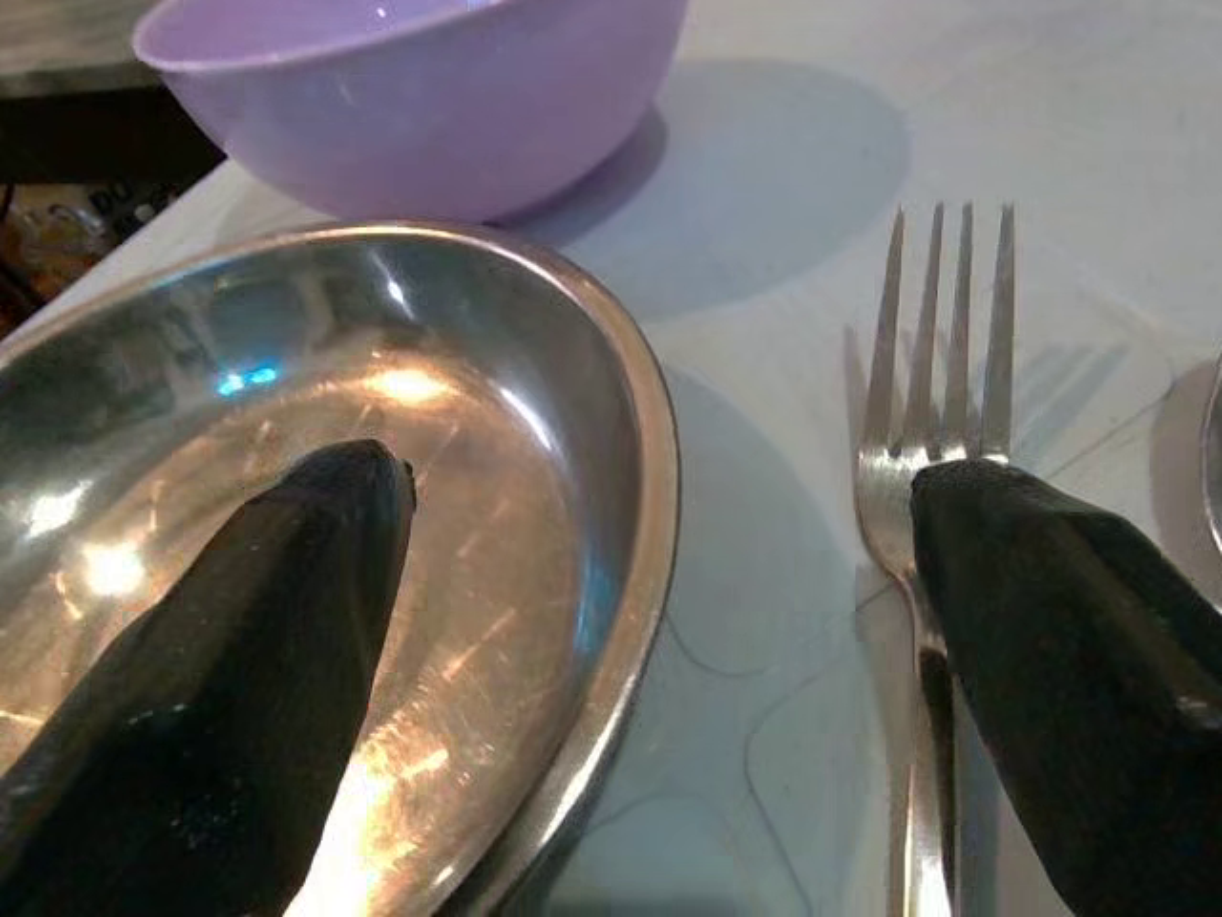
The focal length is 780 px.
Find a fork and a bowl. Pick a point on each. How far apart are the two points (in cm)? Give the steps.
Fork: pixel (888, 463), depth: about 13.3 cm
Bowl: pixel (455, 109), depth: about 15.3 cm
Offset in the image plane: about 10.5 cm
Depth offset = 15.3 - 13.3 = 2.0 cm
Distance = sqrt(offset in the image plane^2 + depth offset^2) = sqrt(10.5^2 + 2.0^2) = 10.7 cm
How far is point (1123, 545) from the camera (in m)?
0.07
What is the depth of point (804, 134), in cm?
22.4
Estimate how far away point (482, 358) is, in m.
0.16
